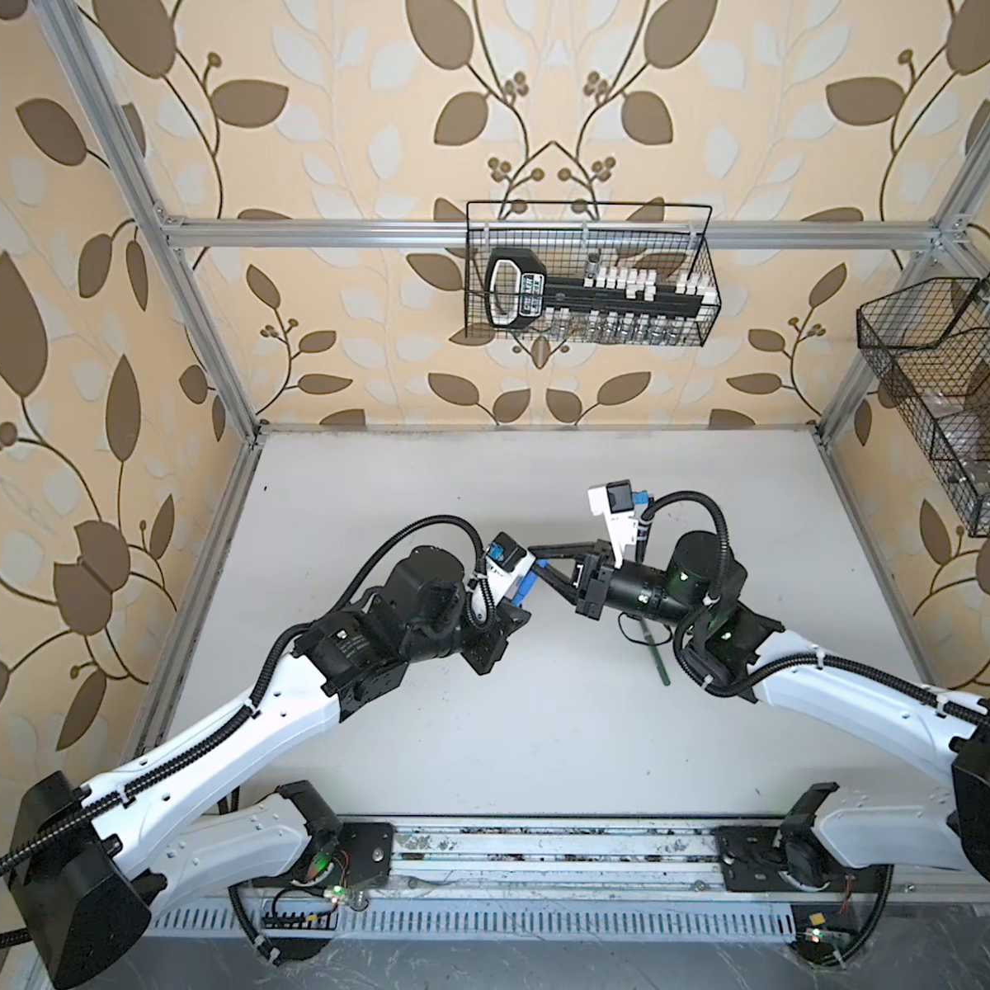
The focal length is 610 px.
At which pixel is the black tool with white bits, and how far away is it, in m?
(629, 286), 0.832 m
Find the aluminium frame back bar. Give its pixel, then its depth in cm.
(657, 233), 91.5 cm
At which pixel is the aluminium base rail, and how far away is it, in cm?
(440, 882), 73.7 cm
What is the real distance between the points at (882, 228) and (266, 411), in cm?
113.5
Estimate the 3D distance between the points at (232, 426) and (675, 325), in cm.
87.0
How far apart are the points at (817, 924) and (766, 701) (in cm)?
36.1
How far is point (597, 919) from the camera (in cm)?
71.3
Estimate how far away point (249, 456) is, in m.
1.239
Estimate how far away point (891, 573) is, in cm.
106.7
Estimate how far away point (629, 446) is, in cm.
121.0
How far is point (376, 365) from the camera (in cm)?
114.4
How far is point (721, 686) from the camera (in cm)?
60.1
